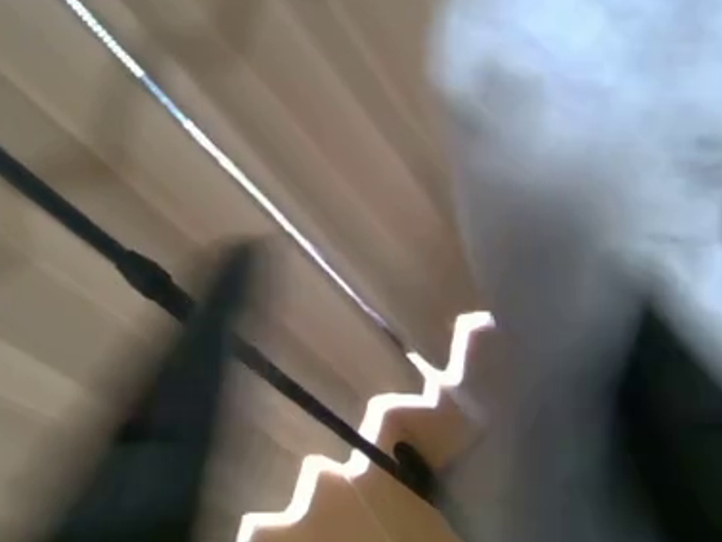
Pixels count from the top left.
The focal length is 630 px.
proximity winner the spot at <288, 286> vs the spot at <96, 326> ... the spot at <96, 326>
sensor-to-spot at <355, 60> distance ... 85.3 cm
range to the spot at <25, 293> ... 77.2 cm
